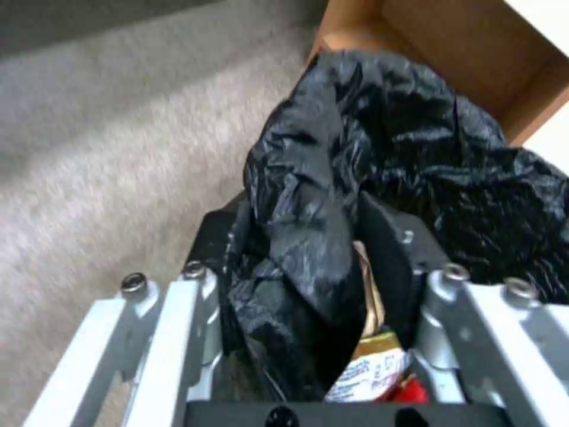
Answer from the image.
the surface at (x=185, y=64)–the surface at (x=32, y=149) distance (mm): 265
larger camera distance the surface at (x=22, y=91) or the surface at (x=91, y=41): surface at (x=91, y=41)
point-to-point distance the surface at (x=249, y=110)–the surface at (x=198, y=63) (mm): 122
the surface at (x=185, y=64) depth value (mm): 542
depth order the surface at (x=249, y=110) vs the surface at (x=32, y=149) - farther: surface at (x=249, y=110)
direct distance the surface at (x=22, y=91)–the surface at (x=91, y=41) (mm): 129
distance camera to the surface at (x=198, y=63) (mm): 556
